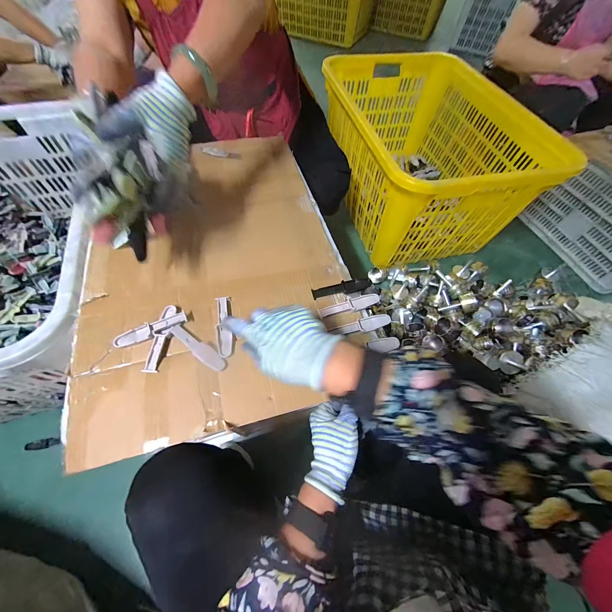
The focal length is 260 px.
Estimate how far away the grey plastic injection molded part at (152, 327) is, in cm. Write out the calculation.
Edge pixels: (114, 346), (186, 315)
Physical size ~ 11.7 cm
Size in pixels = sqrt((186 - 114)**2 + (346 - 315)**2) = 78 px
Depth = focal length * physical size / size in pixels = 260 * 11.7 / 78 = 39.0 cm
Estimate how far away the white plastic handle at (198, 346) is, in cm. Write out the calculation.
Edge pixels: (176, 325), (223, 371)
Physical size ~ 9.5 cm
Size in pixels = sqrt((223 - 176)**2 + (371 - 325)**2) = 66 px
Depth = focal length * physical size / size in pixels = 260 * 9.5 / 66 = 37.4 cm
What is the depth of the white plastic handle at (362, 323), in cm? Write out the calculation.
Edge pixels: (336, 332), (390, 318)
Physical size ~ 8.7 cm
Size in pixels = sqrt((390 - 336)**2 + (332 - 318)**2) = 56 px
Depth = focal length * physical size / size in pixels = 260 * 8.7 / 56 = 40.4 cm
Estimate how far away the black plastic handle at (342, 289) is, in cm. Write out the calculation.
Edge pixels: (311, 292), (372, 284)
Physical size ~ 10.4 cm
Size in pixels = sqrt((372 - 311)**2 + (292 - 284)**2) = 62 px
Depth = focal length * physical size / size in pixels = 260 * 10.4 / 62 = 43.6 cm
